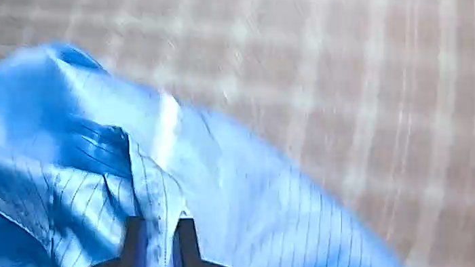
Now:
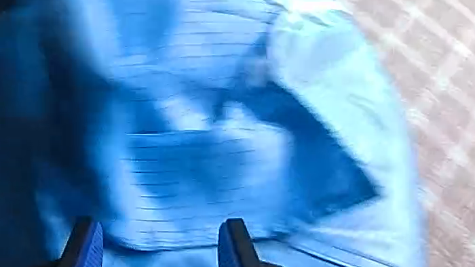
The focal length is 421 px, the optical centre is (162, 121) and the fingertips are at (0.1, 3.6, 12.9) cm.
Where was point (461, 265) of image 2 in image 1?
[425, 219]
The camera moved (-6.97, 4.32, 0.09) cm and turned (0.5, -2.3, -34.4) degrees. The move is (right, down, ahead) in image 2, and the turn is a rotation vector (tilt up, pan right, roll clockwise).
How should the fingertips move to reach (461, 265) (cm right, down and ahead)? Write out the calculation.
Same point in image 1: (425, 219)
Lens distortion: too large to triangulate
Depth ≈ 17.1 cm
Right of the camera ≈ 15.8 cm
Down from the camera ≈ 7.7 cm
Offset = (right, down, depth) − fingertips = (15.8, 7.7, 17.1) − (0.1, 3.6, 12.9) = (15.7, 4.1, 4.2) cm
If I closed now, would that point be between the fingertips? no
